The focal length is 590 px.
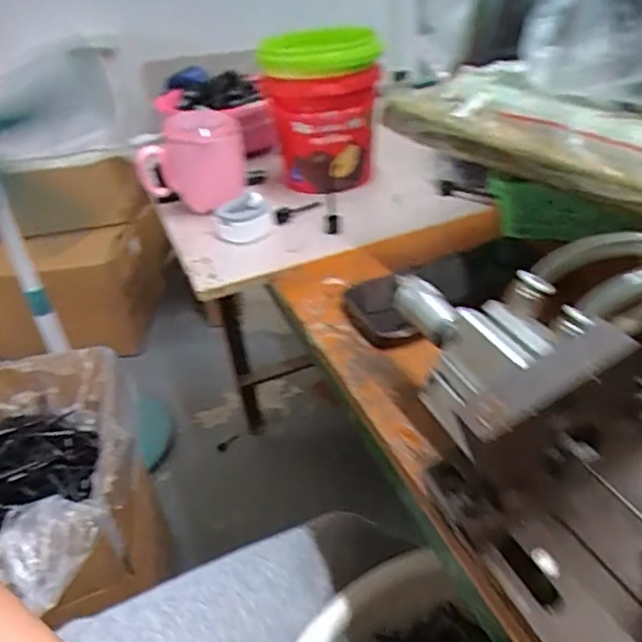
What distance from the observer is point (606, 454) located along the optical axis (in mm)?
250

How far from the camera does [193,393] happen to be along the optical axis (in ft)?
4.97

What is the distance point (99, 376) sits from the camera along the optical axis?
0.93 metres

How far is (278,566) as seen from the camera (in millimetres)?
468

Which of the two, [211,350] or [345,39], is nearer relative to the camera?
[345,39]

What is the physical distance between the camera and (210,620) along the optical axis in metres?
0.41

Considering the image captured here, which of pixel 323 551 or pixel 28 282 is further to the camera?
pixel 28 282

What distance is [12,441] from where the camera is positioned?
2.887 ft

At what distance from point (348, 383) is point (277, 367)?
0.94 metres

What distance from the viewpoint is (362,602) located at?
455 millimetres

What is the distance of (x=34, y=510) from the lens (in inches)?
25.59

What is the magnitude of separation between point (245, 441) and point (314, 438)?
15.9 centimetres

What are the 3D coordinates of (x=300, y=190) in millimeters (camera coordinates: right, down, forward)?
(-24, -150, 679)

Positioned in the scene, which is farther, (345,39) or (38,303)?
(38,303)

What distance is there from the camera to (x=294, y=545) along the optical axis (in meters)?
0.50

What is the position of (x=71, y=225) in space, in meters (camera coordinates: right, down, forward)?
(-0.685, -0.262, 1.617)

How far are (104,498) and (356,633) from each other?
0.36 meters

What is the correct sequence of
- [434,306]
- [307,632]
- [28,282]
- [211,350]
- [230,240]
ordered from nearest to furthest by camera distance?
[434,306]
[307,632]
[230,240]
[28,282]
[211,350]

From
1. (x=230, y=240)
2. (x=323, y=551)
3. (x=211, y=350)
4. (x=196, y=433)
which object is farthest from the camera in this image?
(x=211, y=350)

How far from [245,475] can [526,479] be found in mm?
1137

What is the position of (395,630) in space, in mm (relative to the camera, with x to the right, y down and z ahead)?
(60, 249, 473)

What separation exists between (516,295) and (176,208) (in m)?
0.50

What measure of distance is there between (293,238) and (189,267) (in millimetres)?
106
